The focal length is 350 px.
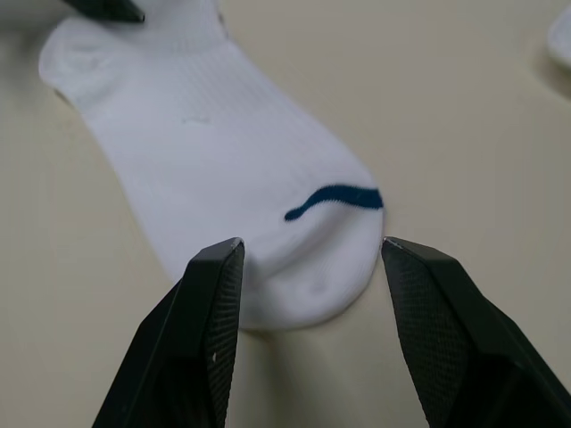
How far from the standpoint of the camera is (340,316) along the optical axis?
107mm

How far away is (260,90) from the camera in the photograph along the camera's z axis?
16.8cm

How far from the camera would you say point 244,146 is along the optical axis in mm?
147

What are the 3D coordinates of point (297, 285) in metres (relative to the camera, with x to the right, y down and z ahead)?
(0.004, 0.022, 0.105)

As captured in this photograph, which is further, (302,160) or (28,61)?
(28,61)

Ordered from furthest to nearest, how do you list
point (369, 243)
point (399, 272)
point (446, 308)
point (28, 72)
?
1. point (28, 72)
2. point (369, 243)
3. point (399, 272)
4. point (446, 308)

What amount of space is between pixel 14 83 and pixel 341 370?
0.716 feet

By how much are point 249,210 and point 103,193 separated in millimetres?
66

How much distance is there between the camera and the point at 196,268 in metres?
0.07

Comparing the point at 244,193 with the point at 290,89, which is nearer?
the point at 244,193

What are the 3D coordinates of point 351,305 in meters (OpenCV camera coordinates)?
(0.021, 0.029, 0.108)

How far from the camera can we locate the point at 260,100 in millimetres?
164

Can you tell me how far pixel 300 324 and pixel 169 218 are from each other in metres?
0.06

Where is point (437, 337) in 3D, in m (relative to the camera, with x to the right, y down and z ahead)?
(0.029, 0.024, 0.066)

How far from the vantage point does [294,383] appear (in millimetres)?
100

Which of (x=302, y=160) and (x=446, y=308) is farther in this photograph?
(x=302, y=160)

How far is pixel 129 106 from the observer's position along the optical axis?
169 millimetres

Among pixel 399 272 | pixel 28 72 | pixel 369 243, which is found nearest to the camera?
pixel 399 272

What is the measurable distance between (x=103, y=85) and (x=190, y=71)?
4.5cm

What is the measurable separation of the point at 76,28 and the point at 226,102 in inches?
4.84

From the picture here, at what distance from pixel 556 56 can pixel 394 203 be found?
12.3cm

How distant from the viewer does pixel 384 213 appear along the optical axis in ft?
0.41

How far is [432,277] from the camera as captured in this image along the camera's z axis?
0.07 meters
